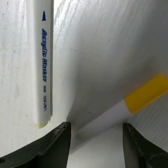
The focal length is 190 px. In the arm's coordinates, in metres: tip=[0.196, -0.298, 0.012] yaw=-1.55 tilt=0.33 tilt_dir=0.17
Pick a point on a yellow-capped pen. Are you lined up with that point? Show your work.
Yellow-capped pen: pixel (146, 95)
Spot straight below the gripper: (96, 126)
Gap right in the image ≈ 0.034 m
Gap up in the image ≈ 0.031 m
Image right, in the arm's axes = (cos(yaw), sin(yaw)) = (cos(-1.55), sin(-1.55)) = (0.021, -1.000)
Image up, in the arm's axes = (-sin(yaw), cos(yaw)) = (1.000, 0.021)
Move = gap right × image right + gap up × image up = 0.034 × (0.021, -1.000) + 0.031 × (1.000, 0.021) = (0.032, -0.033) m
Goal = tip + move = (0.196, -0.298) + (0.032, -0.033) = (0.228, -0.331) m
Distance to move = √(0.032² + (-0.033)²) = 0.046 m
Lined up (within 0.02 m)? 0.046 ≥ 0.02, so no
